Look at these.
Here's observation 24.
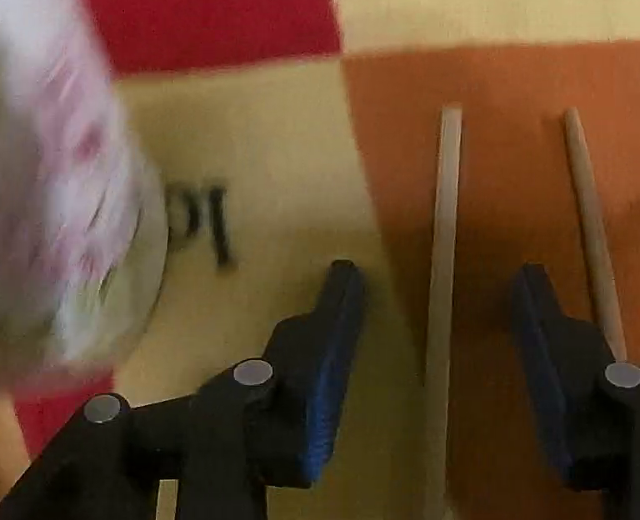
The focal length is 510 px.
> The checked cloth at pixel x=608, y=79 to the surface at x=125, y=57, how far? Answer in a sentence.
It's about 0.164 m.
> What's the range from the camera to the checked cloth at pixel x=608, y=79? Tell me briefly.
Close to 0.136 m.
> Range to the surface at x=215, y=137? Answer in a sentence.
The surface at x=215, y=137 sits about 0.148 m away.
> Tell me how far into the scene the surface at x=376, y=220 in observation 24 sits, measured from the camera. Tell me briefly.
Somewhere near 0.135 m.
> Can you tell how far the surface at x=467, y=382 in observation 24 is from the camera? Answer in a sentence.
That's 0.122 m.
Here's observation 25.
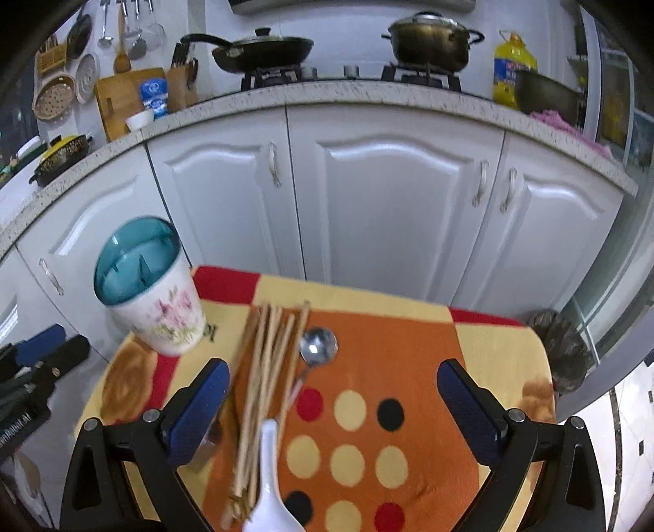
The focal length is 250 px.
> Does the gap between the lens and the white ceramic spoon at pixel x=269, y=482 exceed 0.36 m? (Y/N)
N
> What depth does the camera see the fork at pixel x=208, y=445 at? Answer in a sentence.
The depth is 0.195 m.
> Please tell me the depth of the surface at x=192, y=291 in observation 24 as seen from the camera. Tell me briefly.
Depth: 0.137 m.
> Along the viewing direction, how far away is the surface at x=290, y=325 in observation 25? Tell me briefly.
Around 0.293 m.
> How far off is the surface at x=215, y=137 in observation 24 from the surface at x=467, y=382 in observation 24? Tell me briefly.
Just about 0.098 m.
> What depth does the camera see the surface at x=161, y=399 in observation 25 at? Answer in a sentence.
It's roughly 0.227 m from the lens.
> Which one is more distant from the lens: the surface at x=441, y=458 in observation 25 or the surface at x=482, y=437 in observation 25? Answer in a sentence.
The more distant is the surface at x=441, y=458 in observation 25.
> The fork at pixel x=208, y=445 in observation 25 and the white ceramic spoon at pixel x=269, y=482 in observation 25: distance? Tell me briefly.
Close to 0.078 m.
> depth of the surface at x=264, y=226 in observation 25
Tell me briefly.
About 0.644 m.
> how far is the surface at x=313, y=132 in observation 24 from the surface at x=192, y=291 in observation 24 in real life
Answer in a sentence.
My estimate is 0.056 m.
